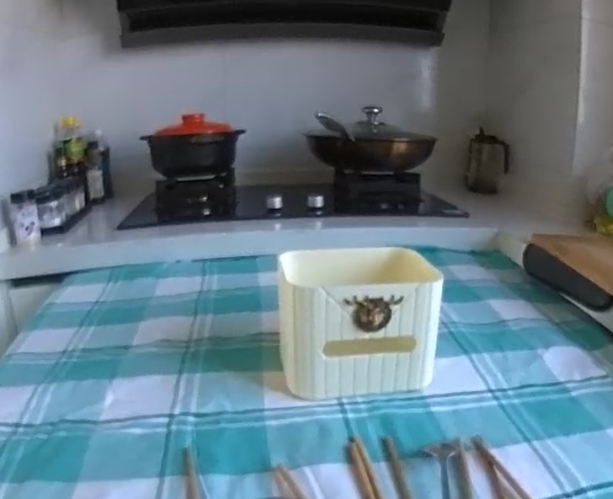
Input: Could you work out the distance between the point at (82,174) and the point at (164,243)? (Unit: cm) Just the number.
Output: 53.6
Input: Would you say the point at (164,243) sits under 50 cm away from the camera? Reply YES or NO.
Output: NO
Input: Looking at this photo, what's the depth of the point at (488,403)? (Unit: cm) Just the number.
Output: 51.4
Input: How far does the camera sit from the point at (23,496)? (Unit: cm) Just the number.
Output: 37.0
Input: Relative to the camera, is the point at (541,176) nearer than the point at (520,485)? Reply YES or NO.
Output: NO
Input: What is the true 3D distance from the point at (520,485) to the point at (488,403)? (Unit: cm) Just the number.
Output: 13.4
